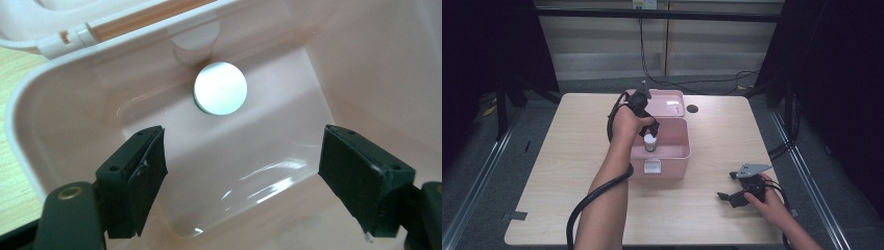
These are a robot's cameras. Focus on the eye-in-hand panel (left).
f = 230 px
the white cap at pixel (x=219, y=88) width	4cm
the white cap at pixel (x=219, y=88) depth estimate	17cm
